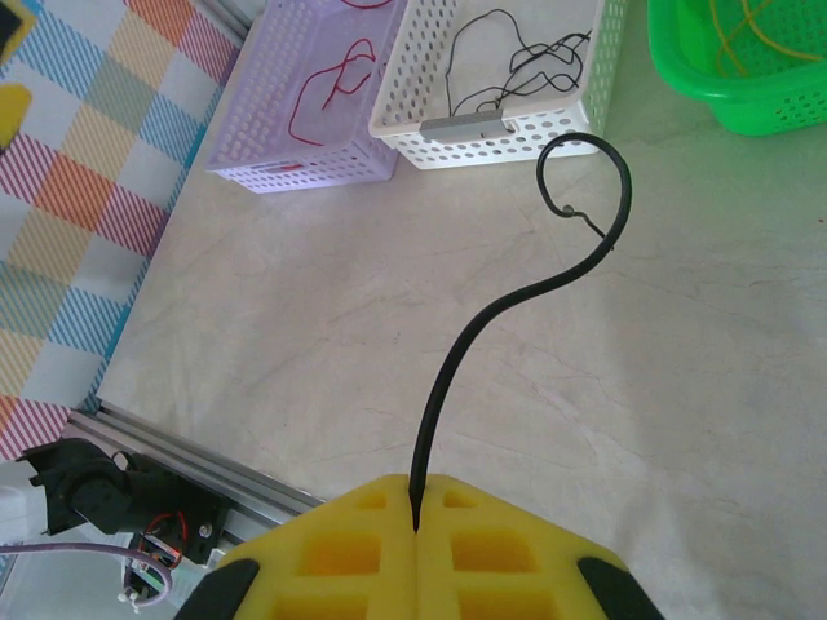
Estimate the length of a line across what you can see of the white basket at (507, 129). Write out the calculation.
True span ≈ 21.3 cm
Edges: (381, 84), (611, 84)
Span in pixels = 611 − 381 = 230 px
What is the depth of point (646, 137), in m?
0.421
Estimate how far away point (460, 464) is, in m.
0.412
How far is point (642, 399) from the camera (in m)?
0.356
